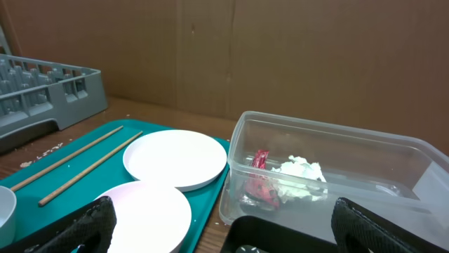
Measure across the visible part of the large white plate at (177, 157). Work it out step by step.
Physical span ~ 18.2 cm
Edge pixels: (129, 146), (222, 170)
Span in pixels = sqrt((222 - 129)**2 + (170 - 146)**2) = 96 px
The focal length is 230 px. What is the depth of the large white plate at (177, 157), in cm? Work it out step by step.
Depth = focal length * physical span / span in pixels = 230 * 18.2 / 96 = 43.6 cm
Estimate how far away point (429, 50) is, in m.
0.46
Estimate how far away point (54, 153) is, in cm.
40.1
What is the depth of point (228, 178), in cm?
39.0
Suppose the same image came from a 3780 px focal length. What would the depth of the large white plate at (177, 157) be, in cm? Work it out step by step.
Depth = focal length * physical span / span in pixels = 3780 * 18.2 / 96 = 716.6 cm
